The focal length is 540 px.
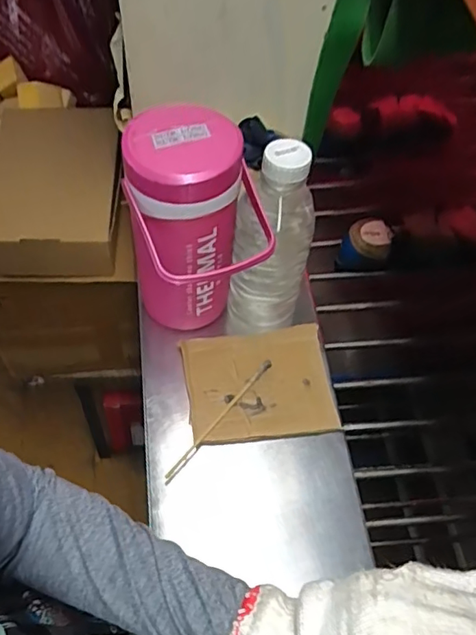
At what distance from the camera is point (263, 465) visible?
1.997ft

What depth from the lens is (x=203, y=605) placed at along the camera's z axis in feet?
0.930

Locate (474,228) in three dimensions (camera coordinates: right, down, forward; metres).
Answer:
(0.346, -0.114, 0.885)

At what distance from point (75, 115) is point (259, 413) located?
642 mm

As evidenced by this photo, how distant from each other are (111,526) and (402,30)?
0.631 m

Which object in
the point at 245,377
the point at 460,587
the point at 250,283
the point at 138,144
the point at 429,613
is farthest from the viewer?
the point at 250,283

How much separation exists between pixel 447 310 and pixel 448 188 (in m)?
0.308

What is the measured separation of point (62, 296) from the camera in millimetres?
909

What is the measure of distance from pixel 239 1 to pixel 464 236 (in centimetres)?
44.7

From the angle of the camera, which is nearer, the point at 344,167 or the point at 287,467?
the point at 287,467

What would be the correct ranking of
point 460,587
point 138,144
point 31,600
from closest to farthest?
point 460,587
point 31,600
point 138,144

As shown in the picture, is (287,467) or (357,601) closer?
(357,601)

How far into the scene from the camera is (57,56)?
45.56 inches

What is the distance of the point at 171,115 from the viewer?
0.585 metres

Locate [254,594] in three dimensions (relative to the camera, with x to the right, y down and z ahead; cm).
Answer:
(1.1, 16.6, 29.3)

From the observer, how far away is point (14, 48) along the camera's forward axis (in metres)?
1.139

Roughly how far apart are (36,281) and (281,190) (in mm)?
469

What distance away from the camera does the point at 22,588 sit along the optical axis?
33.6 cm

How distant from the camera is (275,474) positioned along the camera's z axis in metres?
0.603

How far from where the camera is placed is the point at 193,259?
0.623 m

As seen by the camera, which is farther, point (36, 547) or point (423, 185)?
point (423, 185)

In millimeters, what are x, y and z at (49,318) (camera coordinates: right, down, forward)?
(-342, 10, 960)

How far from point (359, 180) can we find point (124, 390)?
2.046ft
